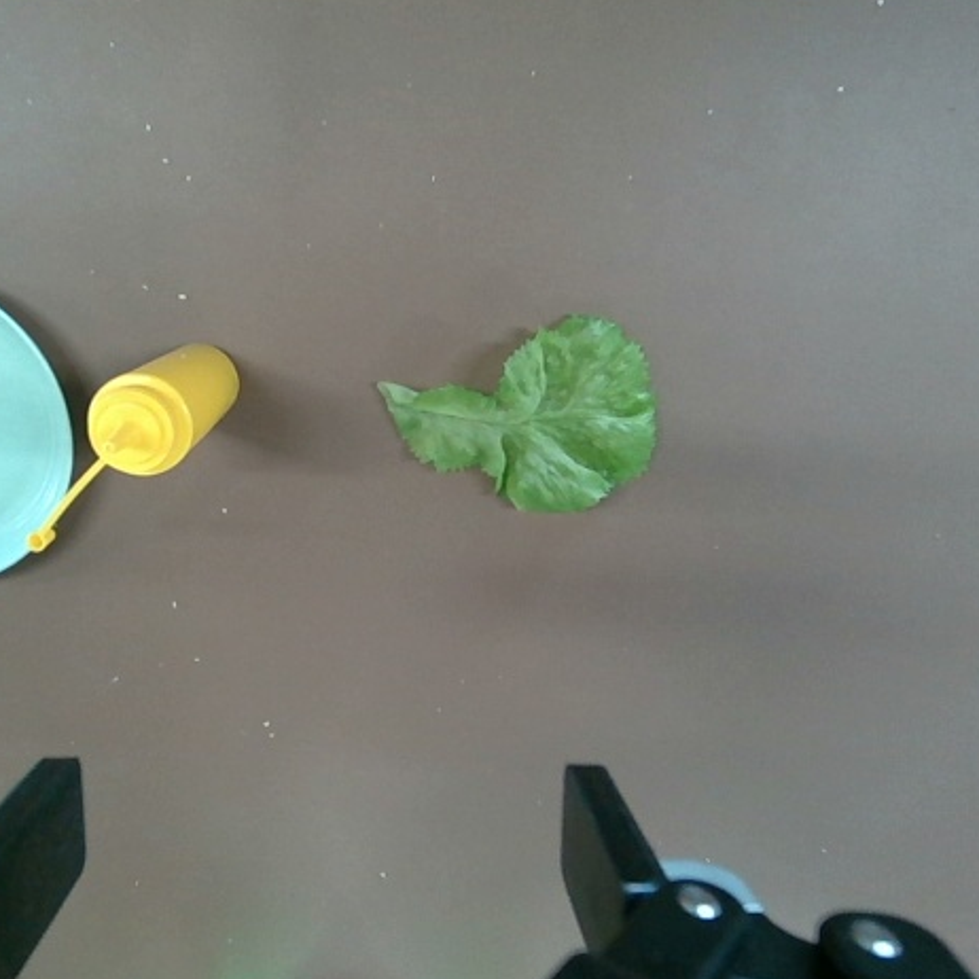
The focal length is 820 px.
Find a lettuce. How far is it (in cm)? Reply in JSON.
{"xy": [543, 416], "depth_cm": 50.0}
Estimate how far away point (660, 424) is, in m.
0.509
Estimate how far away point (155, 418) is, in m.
0.361
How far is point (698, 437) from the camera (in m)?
0.511
